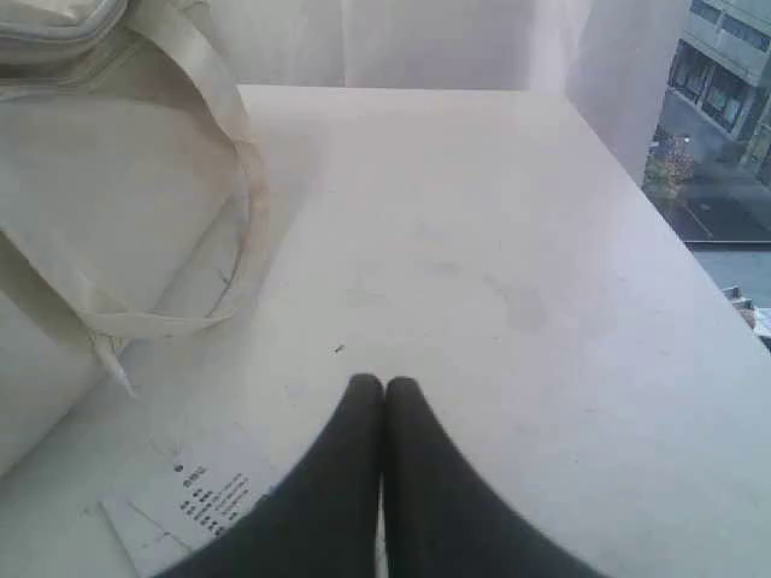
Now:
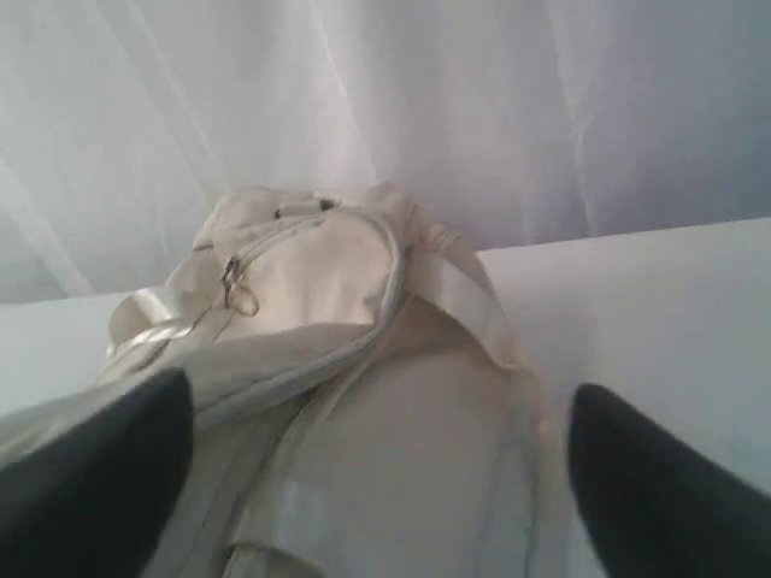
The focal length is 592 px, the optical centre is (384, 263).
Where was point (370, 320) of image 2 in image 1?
[72, 18]
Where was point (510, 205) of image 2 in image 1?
[273, 49]
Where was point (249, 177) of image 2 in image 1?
out of view
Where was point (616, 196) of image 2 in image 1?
[372, 61]
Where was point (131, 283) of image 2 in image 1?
out of view
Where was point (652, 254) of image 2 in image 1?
[391, 107]
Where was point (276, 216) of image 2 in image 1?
out of view
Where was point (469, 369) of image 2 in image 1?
[190, 130]
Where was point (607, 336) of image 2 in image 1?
[337, 155]
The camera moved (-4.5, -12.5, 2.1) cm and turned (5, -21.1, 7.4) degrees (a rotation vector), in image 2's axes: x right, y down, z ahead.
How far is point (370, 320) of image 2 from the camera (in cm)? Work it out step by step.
Match in image 1: (72, 18)
Lens distortion: small
Corrected for the turn = (72, 18) rotated by (-5, 21.1, -7.4) degrees = (298, 124)
Shift in y = 124 - 320 = -196 px
Pixels from centre = 124 - 263 = -139 px
Depth = (focal length * move down - pixels from centre * move ahead) / shift = (592 * (-12.5) - (-139) * 2.1) / (-196) = (-7400 - (-291.9)) / (-196) = -7108.1 / (-196) = 36.3 cm
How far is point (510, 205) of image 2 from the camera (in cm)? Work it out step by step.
Match in image 1: (273, 49)
Lens distortion: small
Corrected for the turn = (273, 49) rotated by (-5, 21.1, -7.4) degrees = (470, 109)
Shift in y = 109 - 205 = -96 px
Pixels from centre = 109 - 263 = -154 px
Depth = (focal length * move down - pixels from centre * move ahead) / shift = (592 * (-12.5) - (-154) * 2.1) / (-96) = (-7400 - (-323.4)) / (-96) = -7076.6 / (-96) = 73.7 cm
